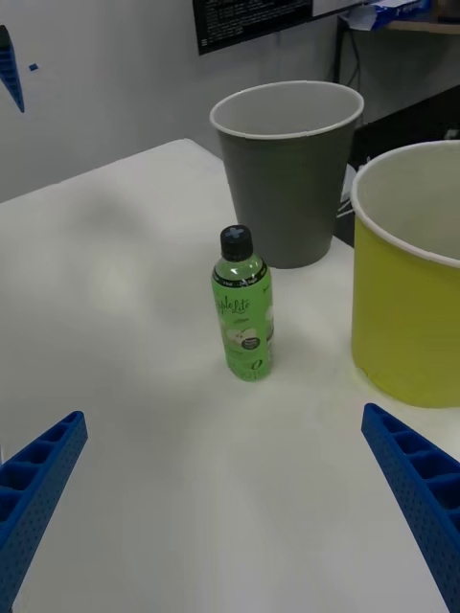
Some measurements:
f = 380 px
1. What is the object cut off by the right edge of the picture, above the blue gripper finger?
It is a yellow-green bin with a pale rim and an open top.
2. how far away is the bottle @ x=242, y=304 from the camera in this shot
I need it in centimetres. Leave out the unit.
38.0
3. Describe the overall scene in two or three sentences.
A small bottle with green contents or wrapping stands on a white table, with a gray bin behind it and a yellow-green bin to its right. Blue gripper fingers reach in from the lower left and lower right. A pale wall with part of a dark poster or sign is in the background.
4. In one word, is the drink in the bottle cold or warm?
Unknown
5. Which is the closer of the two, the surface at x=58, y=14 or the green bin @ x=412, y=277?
green bin @ x=412, y=277
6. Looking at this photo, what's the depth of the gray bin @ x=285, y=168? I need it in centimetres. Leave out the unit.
47.9
